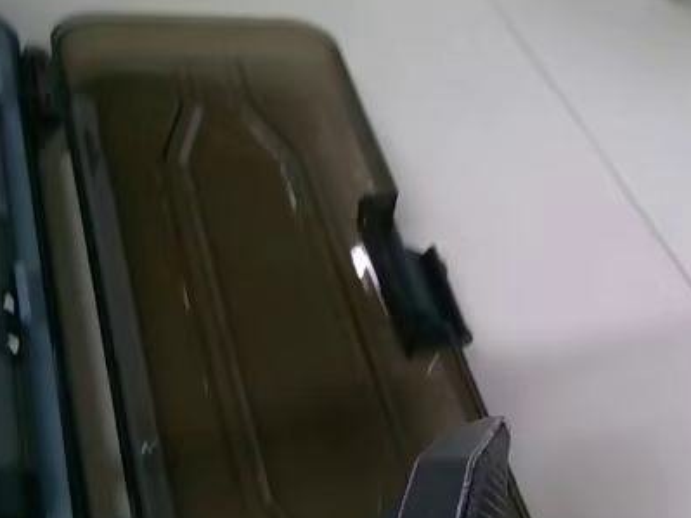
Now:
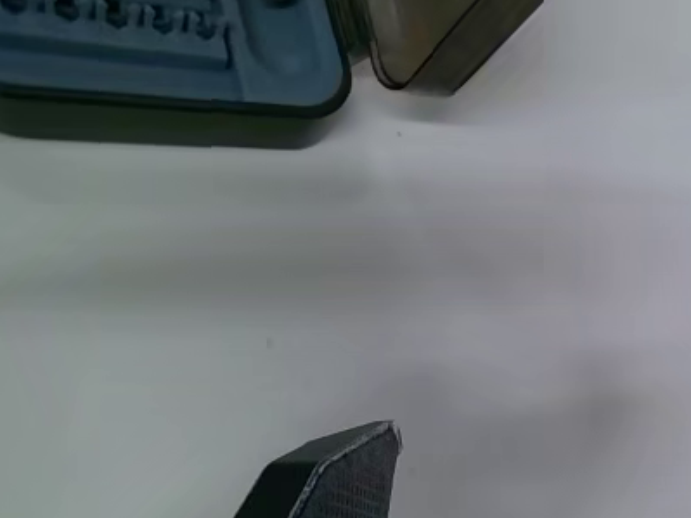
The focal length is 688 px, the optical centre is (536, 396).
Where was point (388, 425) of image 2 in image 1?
on the gripper
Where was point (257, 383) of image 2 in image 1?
out of view
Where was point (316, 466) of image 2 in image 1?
on the gripper
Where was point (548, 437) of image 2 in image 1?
out of view
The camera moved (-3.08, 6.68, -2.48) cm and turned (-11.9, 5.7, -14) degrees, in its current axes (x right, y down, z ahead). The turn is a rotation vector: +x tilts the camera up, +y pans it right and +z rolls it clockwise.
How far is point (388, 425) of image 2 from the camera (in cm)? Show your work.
Match in image 1: it moves with the camera, so can't triangulate
Estimated depth ≈ 10.0 cm
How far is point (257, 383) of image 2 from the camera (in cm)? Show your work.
Match in image 1: out of view, so can't triangulate
Estimated depth ≈ 13.2 cm
